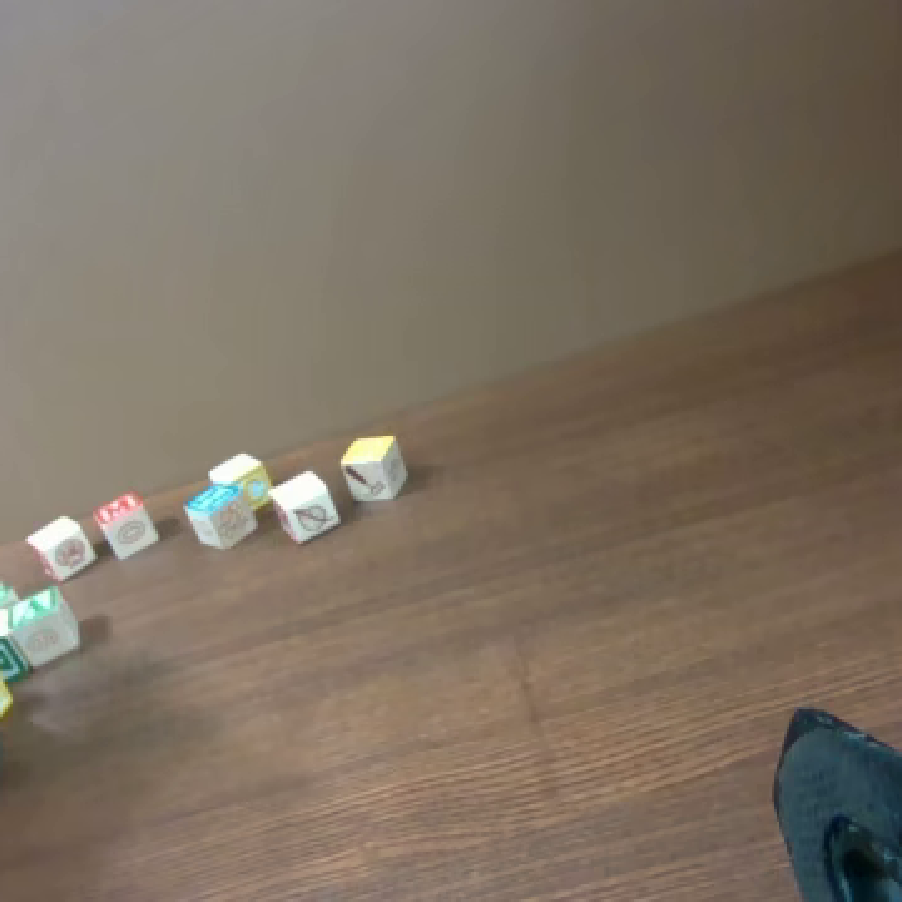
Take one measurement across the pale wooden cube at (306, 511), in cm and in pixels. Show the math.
True size ≈ 3.9 cm
Edge pixels: (290, 479), (318, 535)
Apparent size = √((318 − 290)² + (535 − 479)²) = 63 px
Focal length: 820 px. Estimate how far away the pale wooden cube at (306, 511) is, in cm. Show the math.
Distance = focal length × true size ÷ apparent size = 820 × 3.9 ÷ 63 = 50.8 cm
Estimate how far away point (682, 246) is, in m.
0.606
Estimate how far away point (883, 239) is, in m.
0.619
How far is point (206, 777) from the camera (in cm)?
35.8
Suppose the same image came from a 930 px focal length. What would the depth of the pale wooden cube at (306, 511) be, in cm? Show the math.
Distance = focal length × true size ÷ apparent size = 930 × 3.9 ÷ 63 = 57.6 cm
